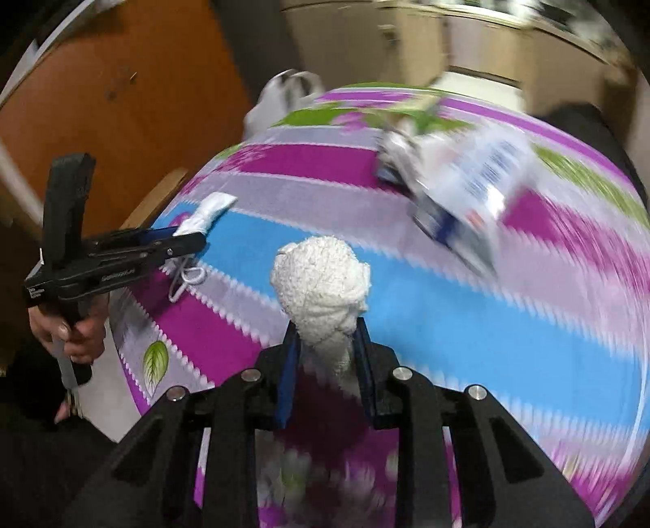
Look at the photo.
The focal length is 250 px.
i need the depth for the surface at (376, 244)
[A] 169 mm [B] 241 mm
A
what is distance of the fluffy cream-white wad at pixel (323, 288) to the camera
[A] 177 mm [B] 323 mm [C] 97 mm
C
From where this photo was taken, how far away is the surface at (343, 415)?
[A] 207 mm [B] 116 mm
B
Estimate how far from the lens the surface at (378, 398) is.
[A] 36 mm [B] 19 mm [C] 10 mm [D] 68 mm
D
Tell me the distance between the surface at (376, 244) and the fluffy cream-white wad at pixel (323, 288).
[A] 84 mm [B] 177 mm
A
